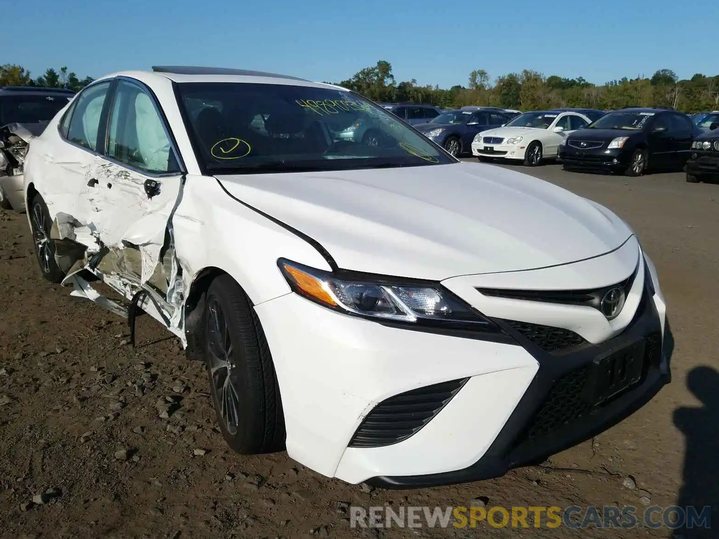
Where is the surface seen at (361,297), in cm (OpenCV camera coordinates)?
(1, 9, 202)

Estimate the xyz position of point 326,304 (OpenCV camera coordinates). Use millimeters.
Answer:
(-107, 115, 2023)

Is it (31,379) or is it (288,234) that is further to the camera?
(31,379)

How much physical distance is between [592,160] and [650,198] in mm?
3645

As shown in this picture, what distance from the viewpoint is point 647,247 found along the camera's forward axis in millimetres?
6184

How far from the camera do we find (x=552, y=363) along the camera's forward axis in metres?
2.02

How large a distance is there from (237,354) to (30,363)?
189cm

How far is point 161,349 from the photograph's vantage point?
12.2ft

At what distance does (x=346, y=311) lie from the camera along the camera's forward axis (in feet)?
6.57

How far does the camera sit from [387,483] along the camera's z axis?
78.9 inches

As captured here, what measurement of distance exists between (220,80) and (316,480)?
2.23 meters

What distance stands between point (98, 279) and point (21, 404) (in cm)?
157

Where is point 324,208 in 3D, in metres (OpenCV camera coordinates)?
(-0.13, -0.23, 2.37)

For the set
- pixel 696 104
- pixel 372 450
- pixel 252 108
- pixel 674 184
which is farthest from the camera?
pixel 696 104

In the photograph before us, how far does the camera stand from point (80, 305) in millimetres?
4498

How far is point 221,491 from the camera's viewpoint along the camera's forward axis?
94.4 inches

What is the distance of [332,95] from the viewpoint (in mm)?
3832

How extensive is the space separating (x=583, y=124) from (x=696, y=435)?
15.2 m

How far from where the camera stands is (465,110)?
19105mm

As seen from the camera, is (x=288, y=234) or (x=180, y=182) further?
(x=180, y=182)

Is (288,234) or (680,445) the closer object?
(288,234)

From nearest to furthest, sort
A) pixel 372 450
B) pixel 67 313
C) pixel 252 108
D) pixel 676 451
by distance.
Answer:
pixel 372 450 < pixel 676 451 < pixel 252 108 < pixel 67 313

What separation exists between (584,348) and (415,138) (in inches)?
80.9
